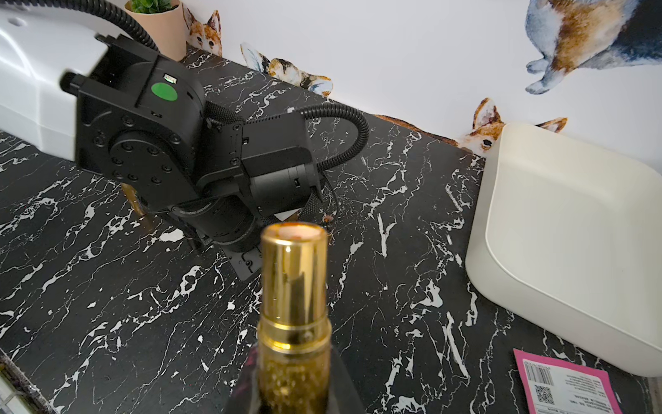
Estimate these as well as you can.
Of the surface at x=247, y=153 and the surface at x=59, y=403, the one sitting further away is the surface at x=59, y=403.
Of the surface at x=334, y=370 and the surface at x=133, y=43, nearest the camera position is the surface at x=334, y=370.
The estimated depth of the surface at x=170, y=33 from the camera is 65.7 centimeters.
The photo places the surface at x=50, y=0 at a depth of 13.4 centimeters.
